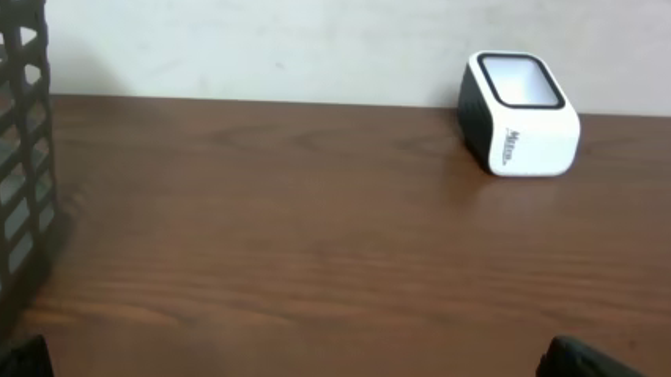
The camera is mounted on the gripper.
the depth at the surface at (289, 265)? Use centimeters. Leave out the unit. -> 36.7
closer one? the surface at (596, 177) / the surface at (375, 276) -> surface at (375, 276)
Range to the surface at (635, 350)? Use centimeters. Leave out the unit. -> 33.7
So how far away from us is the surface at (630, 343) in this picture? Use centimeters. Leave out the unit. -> 34.3
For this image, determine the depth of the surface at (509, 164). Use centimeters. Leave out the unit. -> 50.2
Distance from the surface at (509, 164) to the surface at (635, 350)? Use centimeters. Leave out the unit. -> 20.9
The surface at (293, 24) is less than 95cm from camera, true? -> Yes.
